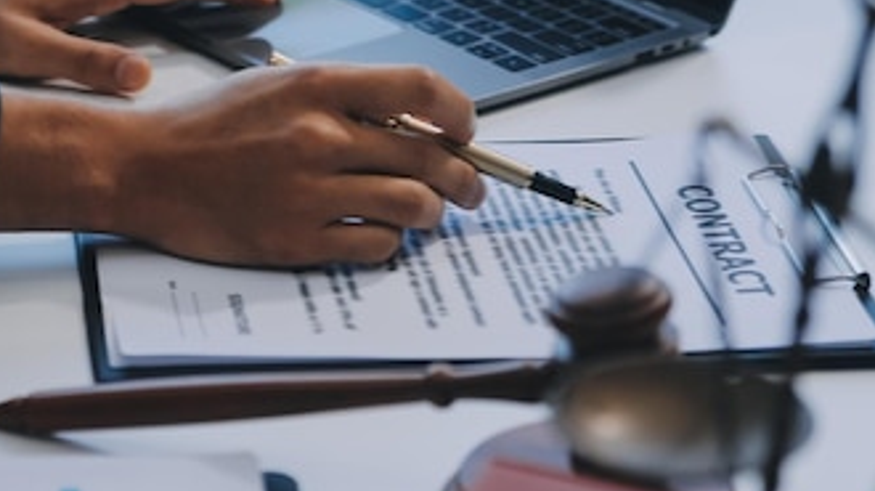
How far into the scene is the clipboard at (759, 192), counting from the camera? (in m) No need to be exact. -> 1.25 m
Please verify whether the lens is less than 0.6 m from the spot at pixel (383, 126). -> no
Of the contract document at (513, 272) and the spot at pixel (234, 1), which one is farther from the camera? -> the spot at pixel (234, 1)
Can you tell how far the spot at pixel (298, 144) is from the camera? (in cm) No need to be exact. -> 121 cm
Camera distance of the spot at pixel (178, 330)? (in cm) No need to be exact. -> 116 cm
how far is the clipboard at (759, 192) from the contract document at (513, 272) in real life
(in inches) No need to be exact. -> 5 in
